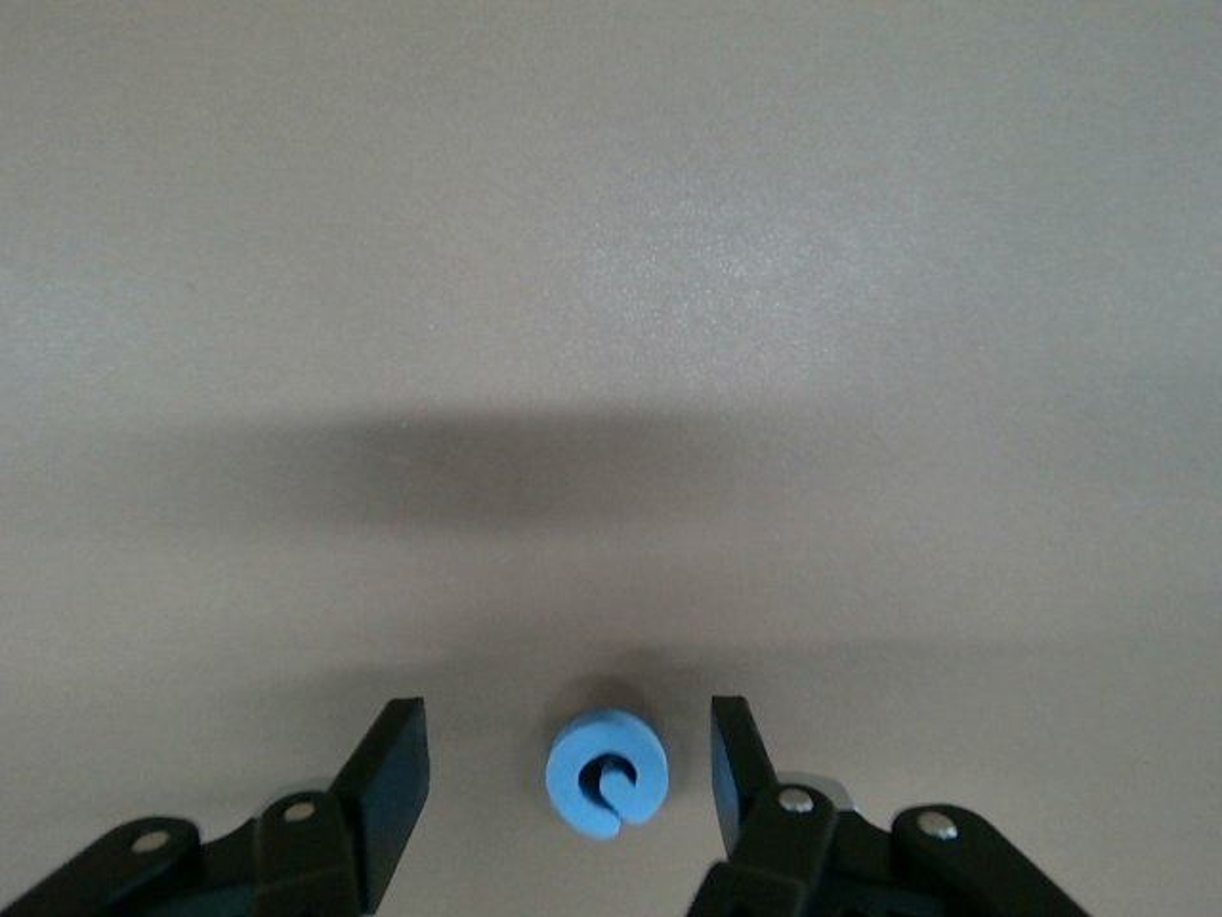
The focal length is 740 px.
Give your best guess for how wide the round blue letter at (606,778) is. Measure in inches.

It's about 1.3 in across.

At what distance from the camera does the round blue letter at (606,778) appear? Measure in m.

The camera is 0.191 m from the round blue letter at (606,778).

